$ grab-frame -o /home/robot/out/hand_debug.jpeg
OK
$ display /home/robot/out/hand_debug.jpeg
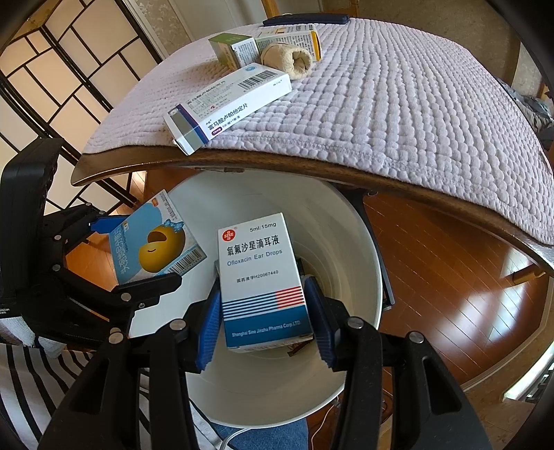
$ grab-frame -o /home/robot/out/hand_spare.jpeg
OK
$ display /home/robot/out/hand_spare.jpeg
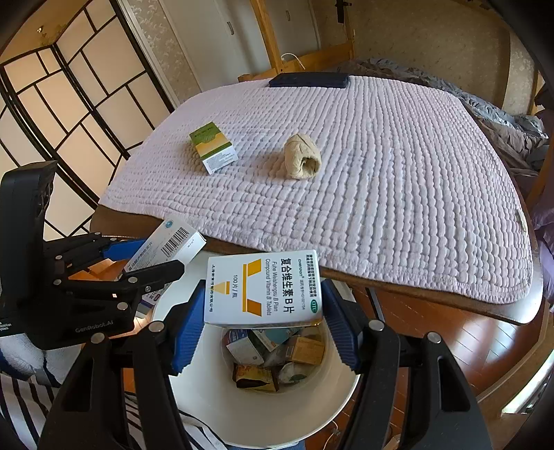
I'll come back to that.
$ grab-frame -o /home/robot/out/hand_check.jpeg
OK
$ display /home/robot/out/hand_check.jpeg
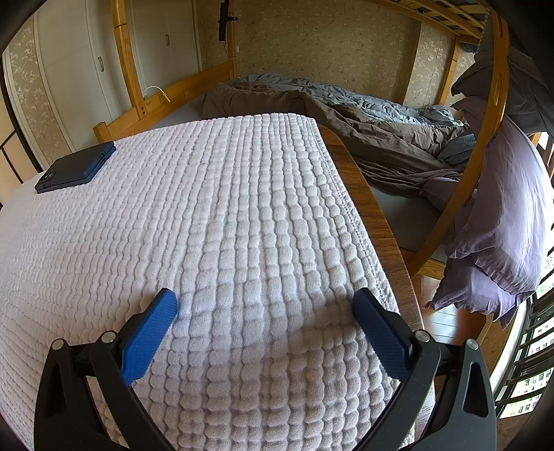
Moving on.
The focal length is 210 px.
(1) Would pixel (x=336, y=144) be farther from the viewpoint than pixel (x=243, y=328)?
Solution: Yes.
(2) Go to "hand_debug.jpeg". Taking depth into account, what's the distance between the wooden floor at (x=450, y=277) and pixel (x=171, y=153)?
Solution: Approximately 125.9 centimeters.
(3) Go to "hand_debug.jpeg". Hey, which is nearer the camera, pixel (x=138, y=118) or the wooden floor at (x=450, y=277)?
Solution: Pixel (x=138, y=118).
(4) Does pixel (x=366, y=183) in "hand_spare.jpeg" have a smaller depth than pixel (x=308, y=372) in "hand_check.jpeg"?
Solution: No.
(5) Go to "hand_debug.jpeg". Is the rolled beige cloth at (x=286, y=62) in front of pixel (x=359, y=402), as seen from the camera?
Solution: No.
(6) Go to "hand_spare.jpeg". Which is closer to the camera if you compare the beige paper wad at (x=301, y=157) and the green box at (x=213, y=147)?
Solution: The beige paper wad.
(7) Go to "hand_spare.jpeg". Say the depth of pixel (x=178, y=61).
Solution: Approximately 99.6 centimeters.
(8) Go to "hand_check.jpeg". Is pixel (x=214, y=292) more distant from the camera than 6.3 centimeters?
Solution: Yes.
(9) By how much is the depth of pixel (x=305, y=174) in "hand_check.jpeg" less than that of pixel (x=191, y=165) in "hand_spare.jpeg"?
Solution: 11.3 centimeters.
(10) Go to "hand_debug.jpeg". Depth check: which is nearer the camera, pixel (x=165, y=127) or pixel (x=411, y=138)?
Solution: Pixel (x=411, y=138).
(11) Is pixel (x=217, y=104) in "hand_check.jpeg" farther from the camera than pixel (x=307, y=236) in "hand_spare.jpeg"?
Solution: Yes.
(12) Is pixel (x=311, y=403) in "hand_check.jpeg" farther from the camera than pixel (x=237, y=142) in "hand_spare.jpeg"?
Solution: No.
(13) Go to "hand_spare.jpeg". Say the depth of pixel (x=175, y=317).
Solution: Approximately 8.3 centimeters.
